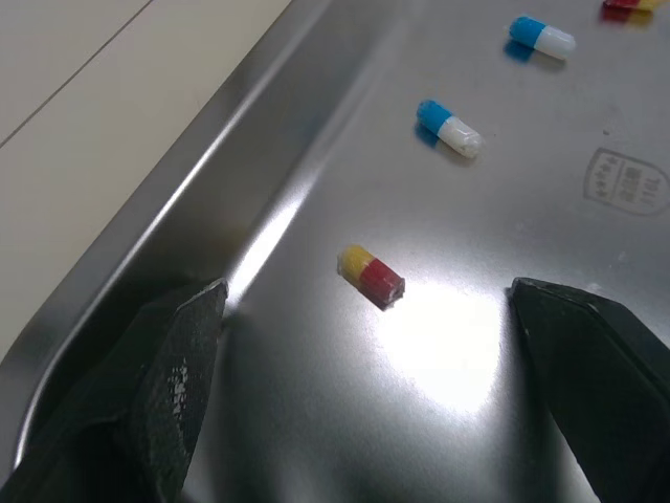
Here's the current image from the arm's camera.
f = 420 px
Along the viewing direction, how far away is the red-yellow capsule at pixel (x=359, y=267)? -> 10.4 centimeters.
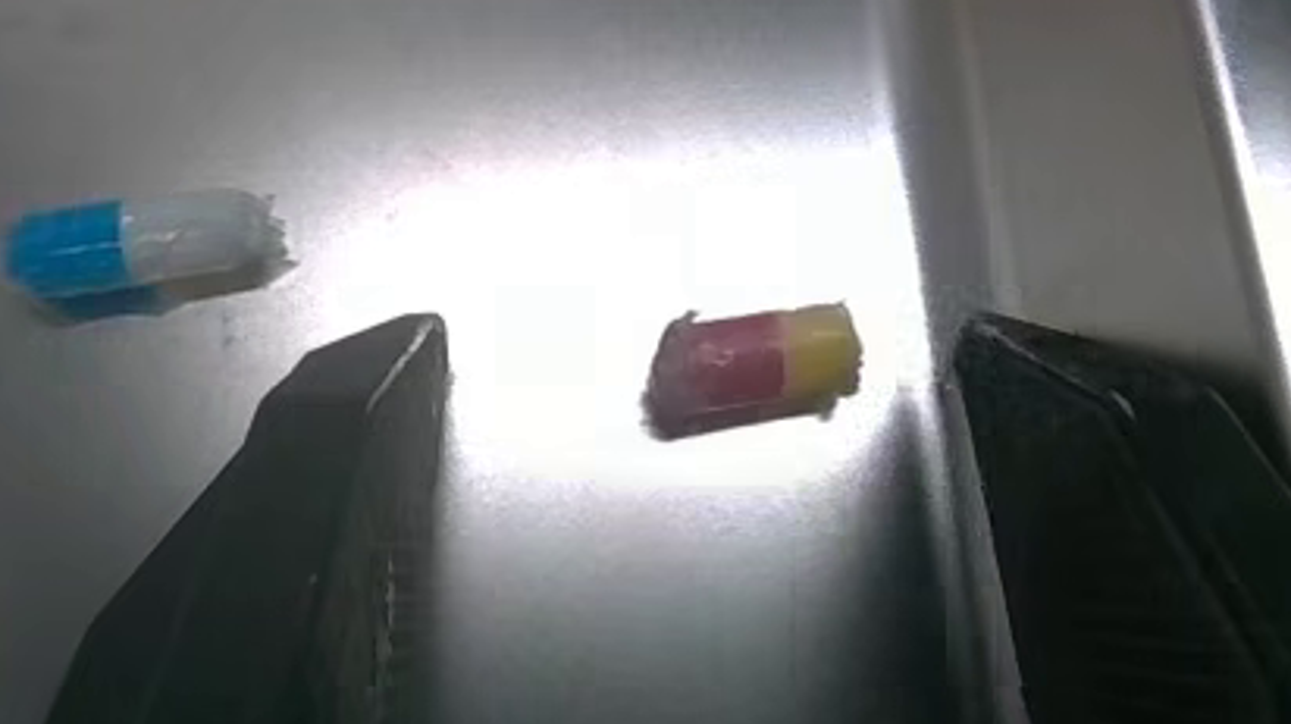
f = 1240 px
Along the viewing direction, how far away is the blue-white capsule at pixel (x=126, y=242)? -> 10.0 centimeters.
